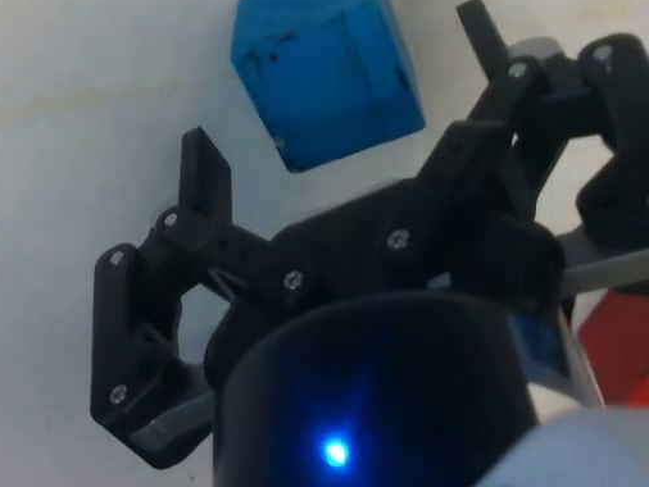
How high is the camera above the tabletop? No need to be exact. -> The lens's height over the tabletop is 274 mm.
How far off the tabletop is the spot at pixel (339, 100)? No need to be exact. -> Relative to the tabletop, the height of the spot at pixel (339, 100) is 53 mm.
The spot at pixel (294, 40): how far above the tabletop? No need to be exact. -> Relative to the tabletop, the height of the spot at pixel (294, 40) is 51 mm.
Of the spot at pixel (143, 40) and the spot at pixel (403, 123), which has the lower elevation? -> Of the spot at pixel (143, 40) and the spot at pixel (403, 123), the spot at pixel (143, 40) is lower.
